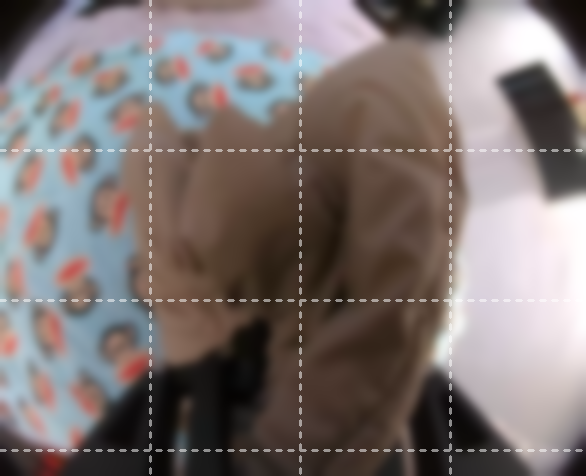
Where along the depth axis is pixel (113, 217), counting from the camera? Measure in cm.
roughly 22.8 cm
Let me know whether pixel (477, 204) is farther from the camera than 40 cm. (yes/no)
yes
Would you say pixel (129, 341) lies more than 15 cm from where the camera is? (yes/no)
yes
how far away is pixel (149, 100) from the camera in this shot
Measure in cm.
roughly 24.8 cm
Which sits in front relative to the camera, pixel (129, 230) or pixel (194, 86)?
pixel (129, 230)
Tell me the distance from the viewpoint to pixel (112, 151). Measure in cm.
roughly 23.1 cm
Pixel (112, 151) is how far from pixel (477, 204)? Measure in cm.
roughly 149.5 cm
